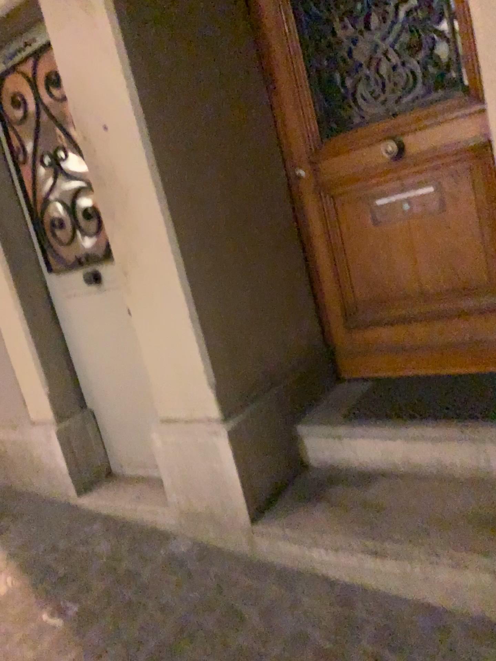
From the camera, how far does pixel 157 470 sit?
2.15 meters

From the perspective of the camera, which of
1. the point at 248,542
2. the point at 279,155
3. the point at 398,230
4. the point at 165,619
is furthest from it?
the point at 279,155

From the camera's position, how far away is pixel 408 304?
7.17 feet

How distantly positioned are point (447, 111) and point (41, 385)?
189cm

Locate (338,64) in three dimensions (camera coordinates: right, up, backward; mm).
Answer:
(345, 974, -2082)

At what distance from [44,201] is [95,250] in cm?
33

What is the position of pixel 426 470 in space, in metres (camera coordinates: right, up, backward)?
(0.60, -0.49, -1.84)

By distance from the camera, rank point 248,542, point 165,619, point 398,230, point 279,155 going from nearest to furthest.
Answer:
point 165,619 < point 248,542 < point 398,230 < point 279,155

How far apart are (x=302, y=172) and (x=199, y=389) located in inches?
40.4

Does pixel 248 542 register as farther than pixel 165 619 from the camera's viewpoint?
Yes

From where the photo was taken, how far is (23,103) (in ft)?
6.95

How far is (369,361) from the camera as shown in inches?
92.0

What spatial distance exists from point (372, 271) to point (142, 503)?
1321 millimetres

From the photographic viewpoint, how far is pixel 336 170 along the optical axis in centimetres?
220

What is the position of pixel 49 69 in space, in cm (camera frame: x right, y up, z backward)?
(-71, 92, -200)

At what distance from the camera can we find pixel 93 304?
7.31ft

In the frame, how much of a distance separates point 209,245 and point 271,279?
380 mm

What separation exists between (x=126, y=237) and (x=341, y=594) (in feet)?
4.20

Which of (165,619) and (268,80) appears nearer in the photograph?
(165,619)

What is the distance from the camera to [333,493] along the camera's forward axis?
193 cm

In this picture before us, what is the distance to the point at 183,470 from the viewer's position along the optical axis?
6.32 ft

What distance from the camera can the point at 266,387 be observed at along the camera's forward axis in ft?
6.61

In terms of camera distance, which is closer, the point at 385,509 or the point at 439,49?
the point at 385,509
